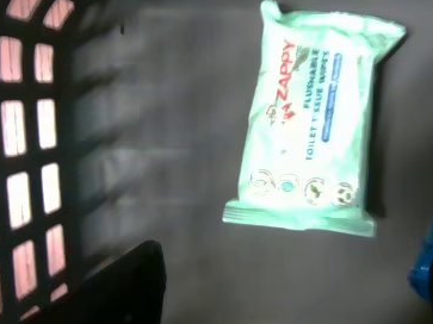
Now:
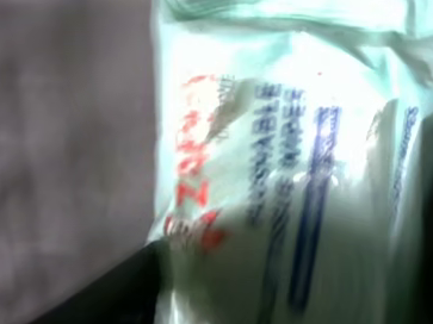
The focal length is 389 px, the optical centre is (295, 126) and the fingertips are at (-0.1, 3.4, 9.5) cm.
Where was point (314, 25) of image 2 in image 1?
[332, 27]
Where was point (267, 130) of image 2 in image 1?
[314, 67]
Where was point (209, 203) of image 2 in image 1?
[288, 99]
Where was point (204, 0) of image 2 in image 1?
[287, 16]
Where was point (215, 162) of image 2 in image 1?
[293, 81]
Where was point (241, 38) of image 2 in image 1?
[305, 31]
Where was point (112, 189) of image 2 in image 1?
[214, 110]
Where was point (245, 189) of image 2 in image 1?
[304, 92]
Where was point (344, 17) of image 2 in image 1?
[342, 25]
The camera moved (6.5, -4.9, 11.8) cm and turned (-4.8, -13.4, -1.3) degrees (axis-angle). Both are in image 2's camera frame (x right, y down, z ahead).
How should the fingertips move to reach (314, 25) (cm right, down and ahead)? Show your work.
Match in image 1: (332, 27)
Lens distortion: small
Without the rotation = (332, 27) rotated by (4.8, 13.4, 1.3) degrees = (433, -13)
Shift in x = 433 - 314 = 119 px
Pixels from centre = 433 - 295 = 138 px
Depth = (focal length * move right - pixels from centre * move ahead) / shift = (389 * 6.5 - 138 * 11.8) / 119 = (2528.5 - 1628.4) / 119 = 900.1 / 119 = 7.6 cm
Right of the camera = (x - centre x) * depth / focal length = (314 - 295) * 7.6 / 389 = 0.4 cm
Down from the camera = (y - centre y) * depth / focal length = (25 - 126) * 7.6 / 389 = -2.0 cm
From the fingertips = (right, down, depth) - fingertips = (0.4, -2.0, 7.6) - (-0.1, 3.4, 9.5) = (0.5, -5.4, -1.9) cm
Between the fingers? no
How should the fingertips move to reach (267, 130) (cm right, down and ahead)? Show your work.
Match in image 1: (314, 67)
Lens distortion: small
Without the rotation = (314, 67) rotated by (4.8, 13.4, 1.3) degrees = (411, 31)
Shift in x = 411 - 267 = 144 px
Pixels from centre = 411 - 295 = 116 px
Depth = (focal length * move right - pixels from centre * move ahead) / shift = (389 * 6.5 - 116 * 11.8) / 144 = (2528.5 - 1368.8) / 144 = 1159.7 / 144 = 8.1 cm
Right of the camera = (x - centre x) * depth / focal length = (267 - 295) * 8.1 / 389 = -0.6 cm
Down from the camera = (y - centre y) * depth / focal length = (130 - 126) * 8.1 / 389 = 0.1 cm
From the fingertips = (right, down, depth) - fingertips = (-0.6, 0.1, 8.1) - (-0.1, 3.4, 9.5) = (-0.5, -3.3, -1.4) cm
Between the fingers? no
